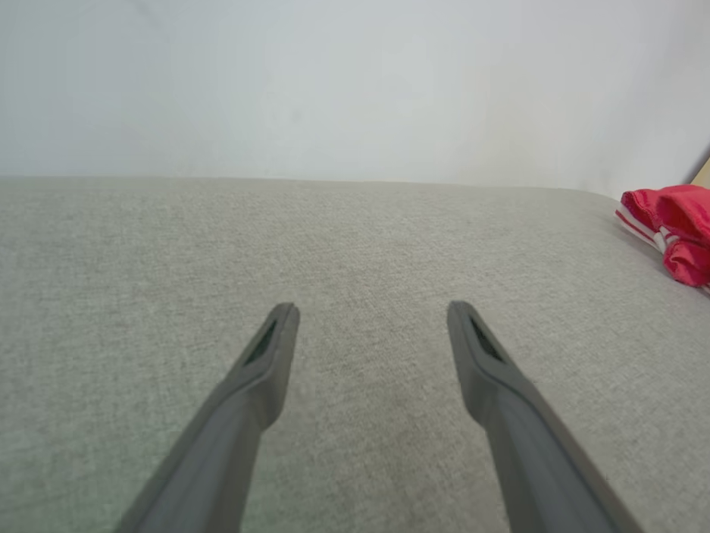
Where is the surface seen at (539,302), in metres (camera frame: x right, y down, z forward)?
(0.100, 0.019, 0.201)

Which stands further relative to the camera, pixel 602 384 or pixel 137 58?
pixel 137 58

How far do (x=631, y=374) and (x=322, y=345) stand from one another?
144mm

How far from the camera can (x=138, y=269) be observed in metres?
0.15

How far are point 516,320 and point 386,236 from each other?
3.48 inches

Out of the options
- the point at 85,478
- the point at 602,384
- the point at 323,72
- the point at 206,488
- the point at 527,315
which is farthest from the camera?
the point at 323,72

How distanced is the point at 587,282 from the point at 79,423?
265 mm

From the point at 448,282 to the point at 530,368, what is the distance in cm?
5.9

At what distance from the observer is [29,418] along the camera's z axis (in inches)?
3.75

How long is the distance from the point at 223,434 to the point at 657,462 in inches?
6.02

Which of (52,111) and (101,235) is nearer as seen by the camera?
(101,235)

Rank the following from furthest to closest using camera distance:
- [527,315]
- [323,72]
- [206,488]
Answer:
[323,72], [527,315], [206,488]

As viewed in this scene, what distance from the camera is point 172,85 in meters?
0.36

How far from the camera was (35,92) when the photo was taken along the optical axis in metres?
0.33

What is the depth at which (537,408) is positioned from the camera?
6.8 cm

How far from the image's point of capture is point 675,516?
116 mm

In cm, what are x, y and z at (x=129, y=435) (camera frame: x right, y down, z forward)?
(-5.9, 4.4, 9.8)

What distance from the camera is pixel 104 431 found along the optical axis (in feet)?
0.32

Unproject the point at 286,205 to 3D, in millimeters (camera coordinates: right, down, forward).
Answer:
(-44, -39, 238)

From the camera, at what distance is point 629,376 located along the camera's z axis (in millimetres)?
167

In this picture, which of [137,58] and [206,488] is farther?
[137,58]

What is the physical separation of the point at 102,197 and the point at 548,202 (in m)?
0.40

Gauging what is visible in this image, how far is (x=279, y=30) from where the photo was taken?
36.0 centimetres
